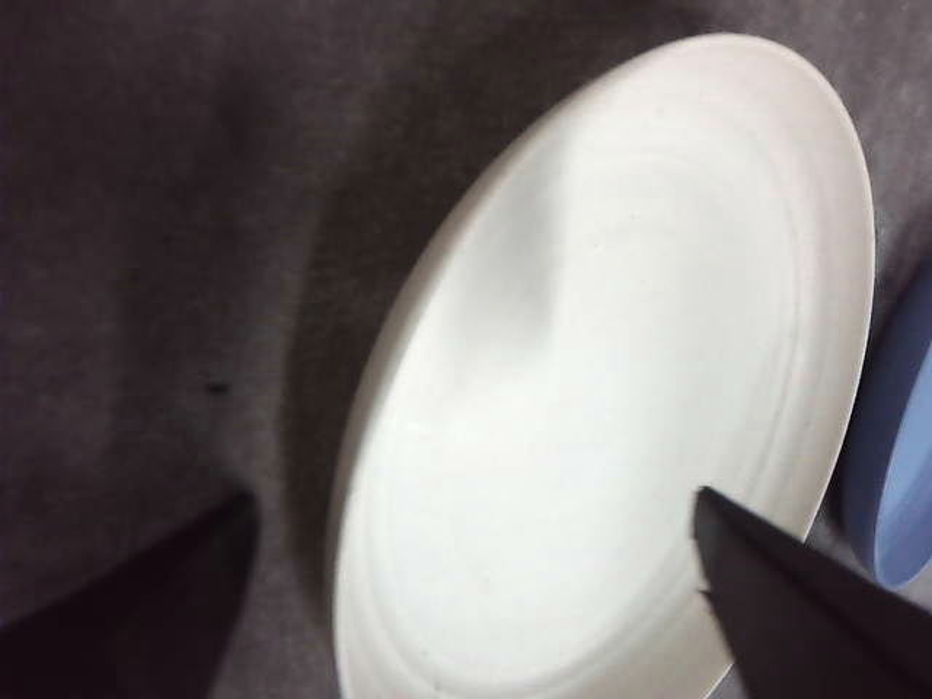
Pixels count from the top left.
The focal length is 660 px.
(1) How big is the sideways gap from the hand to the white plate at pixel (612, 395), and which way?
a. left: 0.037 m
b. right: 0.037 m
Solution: b. right: 0.037 m
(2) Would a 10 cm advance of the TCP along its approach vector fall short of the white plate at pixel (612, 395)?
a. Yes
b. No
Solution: b. No
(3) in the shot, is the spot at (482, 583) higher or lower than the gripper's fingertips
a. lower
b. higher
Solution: a. lower
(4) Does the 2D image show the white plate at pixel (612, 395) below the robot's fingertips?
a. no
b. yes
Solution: a. no
